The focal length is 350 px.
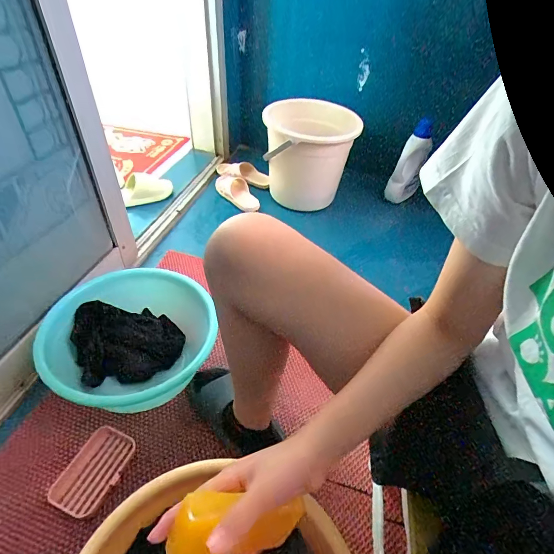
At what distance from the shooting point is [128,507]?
1.546ft

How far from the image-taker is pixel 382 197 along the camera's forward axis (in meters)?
1.246

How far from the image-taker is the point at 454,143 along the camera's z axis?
0.301 meters

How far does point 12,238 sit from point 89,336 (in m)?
0.238

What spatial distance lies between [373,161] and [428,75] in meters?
0.286

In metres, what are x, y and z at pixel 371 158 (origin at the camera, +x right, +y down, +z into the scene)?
(0.317, -0.400, 1.172)

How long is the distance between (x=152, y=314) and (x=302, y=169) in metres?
0.585

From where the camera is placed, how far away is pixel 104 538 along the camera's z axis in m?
0.454

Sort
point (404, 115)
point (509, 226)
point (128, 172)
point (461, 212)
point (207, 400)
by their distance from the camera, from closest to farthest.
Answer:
1. point (509, 226)
2. point (461, 212)
3. point (207, 400)
4. point (404, 115)
5. point (128, 172)

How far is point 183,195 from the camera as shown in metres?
1.136

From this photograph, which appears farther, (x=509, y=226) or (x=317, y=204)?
(x=317, y=204)

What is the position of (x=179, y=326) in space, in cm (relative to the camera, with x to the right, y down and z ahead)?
(-22.4, 11.3, 79.8)

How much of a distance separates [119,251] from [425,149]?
3.337ft

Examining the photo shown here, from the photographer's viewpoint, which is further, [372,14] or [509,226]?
[372,14]

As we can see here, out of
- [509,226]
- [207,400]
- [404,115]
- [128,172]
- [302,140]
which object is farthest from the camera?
[128,172]

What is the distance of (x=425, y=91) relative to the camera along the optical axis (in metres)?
1.088

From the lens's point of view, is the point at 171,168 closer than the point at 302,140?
No

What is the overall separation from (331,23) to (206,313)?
3.101 feet

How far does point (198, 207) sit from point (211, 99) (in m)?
0.421

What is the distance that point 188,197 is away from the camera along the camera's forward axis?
3.785 ft

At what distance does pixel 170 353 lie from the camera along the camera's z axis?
2.545ft

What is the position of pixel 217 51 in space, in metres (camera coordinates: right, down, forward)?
(-0.192, -0.726, 1.124)

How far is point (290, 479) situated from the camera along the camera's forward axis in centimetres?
28.5
